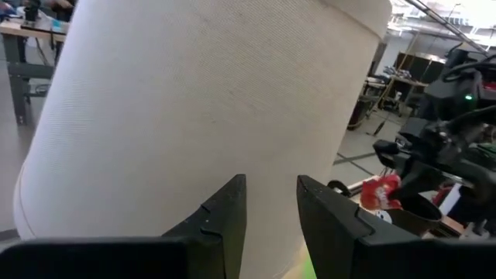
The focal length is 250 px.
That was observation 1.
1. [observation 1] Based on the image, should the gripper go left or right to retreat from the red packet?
left
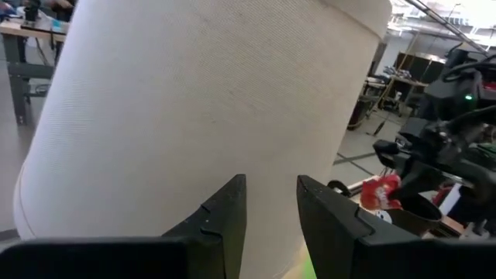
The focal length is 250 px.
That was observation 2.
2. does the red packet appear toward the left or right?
right
